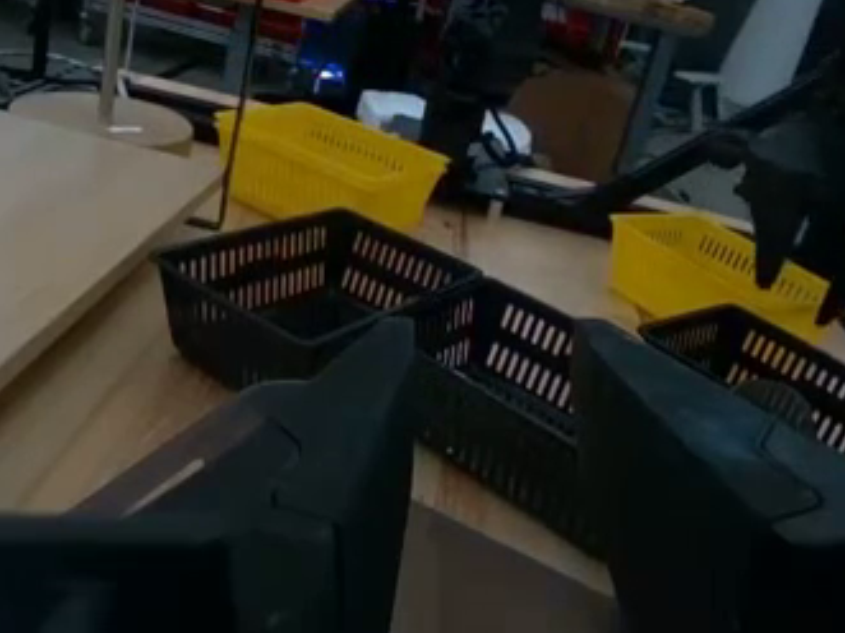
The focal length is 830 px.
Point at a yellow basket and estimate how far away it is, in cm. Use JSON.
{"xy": [317, 162], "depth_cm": 60.7}
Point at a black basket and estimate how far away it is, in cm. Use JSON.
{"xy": [279, 289], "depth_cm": 51.1}
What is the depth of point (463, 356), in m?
0.50
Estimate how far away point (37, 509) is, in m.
0.31
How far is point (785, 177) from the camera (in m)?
0.48
